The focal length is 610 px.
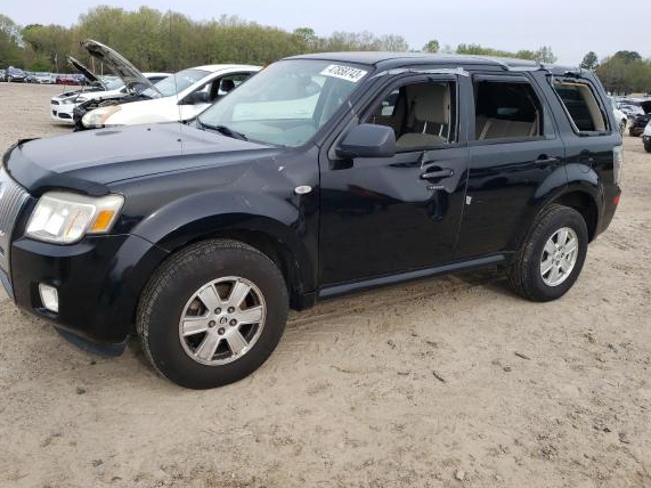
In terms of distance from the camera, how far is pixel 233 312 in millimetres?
3296

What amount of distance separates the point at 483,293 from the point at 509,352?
1056 mm

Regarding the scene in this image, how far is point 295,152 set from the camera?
3.46 m

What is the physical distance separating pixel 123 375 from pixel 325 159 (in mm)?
1687

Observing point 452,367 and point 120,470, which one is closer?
point 120,470

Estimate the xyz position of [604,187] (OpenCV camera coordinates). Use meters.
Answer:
(2.27, -0.46, 5.05)

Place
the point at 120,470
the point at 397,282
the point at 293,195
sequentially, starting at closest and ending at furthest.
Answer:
1. the point at 120,470
2. the point at 293,195
3. the point at 397,282

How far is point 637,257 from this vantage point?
21.3 ft

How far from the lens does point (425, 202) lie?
3919 millimetres

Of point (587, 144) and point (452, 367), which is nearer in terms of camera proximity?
point (452, 367)

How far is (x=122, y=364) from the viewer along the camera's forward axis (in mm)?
3599

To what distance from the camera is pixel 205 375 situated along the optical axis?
3295mm

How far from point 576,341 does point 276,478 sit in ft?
8.47

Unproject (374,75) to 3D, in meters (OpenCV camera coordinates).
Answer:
(0.30, -1.04, 3.81)

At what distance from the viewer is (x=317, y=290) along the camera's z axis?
3.66 m

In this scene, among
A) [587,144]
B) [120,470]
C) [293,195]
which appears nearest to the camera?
[120,470]

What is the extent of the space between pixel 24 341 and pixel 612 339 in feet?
13.0

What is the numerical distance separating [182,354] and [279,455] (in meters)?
0.74

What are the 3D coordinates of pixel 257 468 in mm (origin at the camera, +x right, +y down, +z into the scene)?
(-311, 1017, 2790)

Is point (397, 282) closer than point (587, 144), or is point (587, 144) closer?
point (397, 282)

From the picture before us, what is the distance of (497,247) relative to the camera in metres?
4.53

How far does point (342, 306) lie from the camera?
463 cm

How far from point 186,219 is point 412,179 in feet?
4.92
